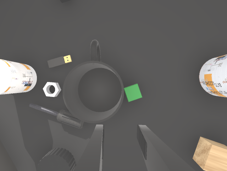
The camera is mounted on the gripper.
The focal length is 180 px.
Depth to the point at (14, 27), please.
about 33.0 cm
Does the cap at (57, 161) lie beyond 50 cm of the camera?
no
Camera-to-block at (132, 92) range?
about 29.7 cm
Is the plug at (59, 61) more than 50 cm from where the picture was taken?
no
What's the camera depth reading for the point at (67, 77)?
about 24.5 cm
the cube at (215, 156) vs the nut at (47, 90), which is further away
the nut
